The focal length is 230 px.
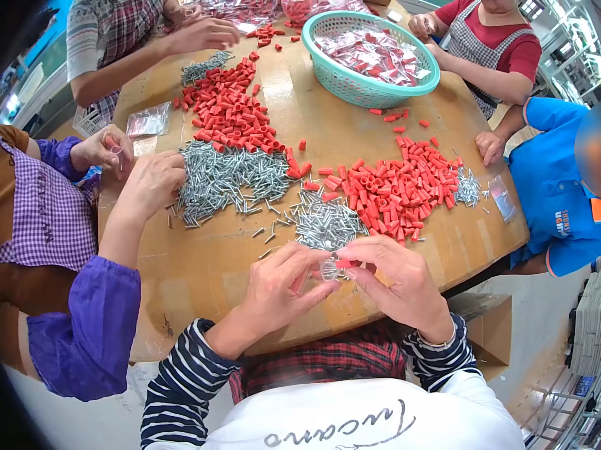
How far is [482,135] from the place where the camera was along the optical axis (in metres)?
0.395

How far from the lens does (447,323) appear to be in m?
0.211

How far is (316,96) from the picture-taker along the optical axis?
1.294 ft

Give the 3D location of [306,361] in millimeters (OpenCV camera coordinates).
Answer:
(3, 209, 310)

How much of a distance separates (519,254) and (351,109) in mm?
653

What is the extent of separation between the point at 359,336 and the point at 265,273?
0.238 m

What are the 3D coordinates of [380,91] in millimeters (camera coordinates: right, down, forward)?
(125, -221, 317)

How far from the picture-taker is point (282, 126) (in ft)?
1.237

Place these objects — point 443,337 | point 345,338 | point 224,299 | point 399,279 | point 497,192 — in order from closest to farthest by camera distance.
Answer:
point 399,279, point 443,337, point 224,299, point 345,338, point 497,192

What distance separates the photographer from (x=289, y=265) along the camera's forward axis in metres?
0.239

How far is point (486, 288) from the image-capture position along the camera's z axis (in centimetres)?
120.1

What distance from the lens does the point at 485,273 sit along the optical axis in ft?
1.905

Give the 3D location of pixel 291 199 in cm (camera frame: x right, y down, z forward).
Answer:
(-1.4, -3.9, 34.9)

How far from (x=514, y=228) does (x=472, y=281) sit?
27.1cm

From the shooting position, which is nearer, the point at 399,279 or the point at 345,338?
the point at 399,279

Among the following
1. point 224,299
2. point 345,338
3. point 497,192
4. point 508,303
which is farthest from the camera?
point 508,303

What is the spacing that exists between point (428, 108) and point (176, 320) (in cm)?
64.7

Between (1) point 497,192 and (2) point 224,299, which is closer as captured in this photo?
(2) point 224,299

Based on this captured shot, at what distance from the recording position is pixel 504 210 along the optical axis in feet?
1.267

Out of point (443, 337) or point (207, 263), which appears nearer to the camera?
point (443, 337)

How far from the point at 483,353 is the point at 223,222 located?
128.7cm

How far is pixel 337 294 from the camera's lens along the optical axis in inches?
12.78

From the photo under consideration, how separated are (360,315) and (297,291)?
0.424ft
